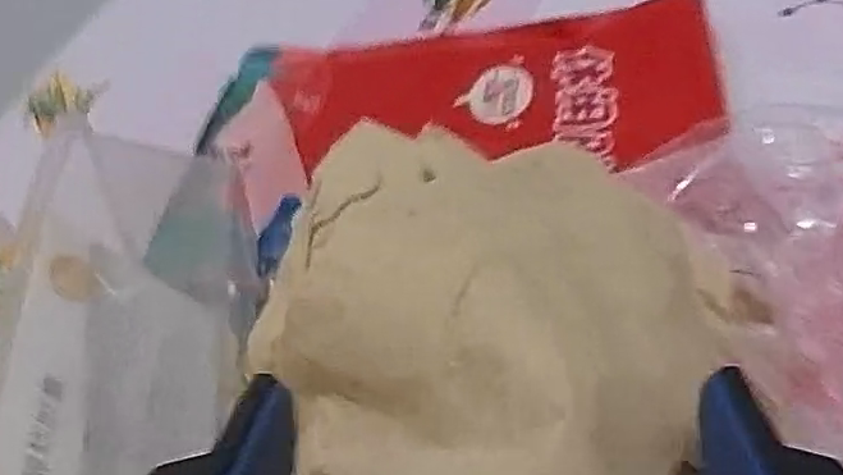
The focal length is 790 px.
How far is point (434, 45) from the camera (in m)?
0.337
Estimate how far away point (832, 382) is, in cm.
19.6
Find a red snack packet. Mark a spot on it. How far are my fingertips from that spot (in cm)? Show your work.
Where the fingertips would meet: at (514, 413), depth ≈ 12.9 cm
Red snack packet: at (622, 86), depth ≈ 28.9 cm
Forward = object depth − fingertip depth = 28.9 − 12.9 = 16.0 cm
Right of the fingertips ≈ 4.1 cm
Down from the fingertips ≈ -7.7 cm
Straight-line distance = √(forward² + right² + down²) = √(16.0² + 4.1² + (-7.7)²) = 18.2 cm
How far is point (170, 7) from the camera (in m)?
0.426
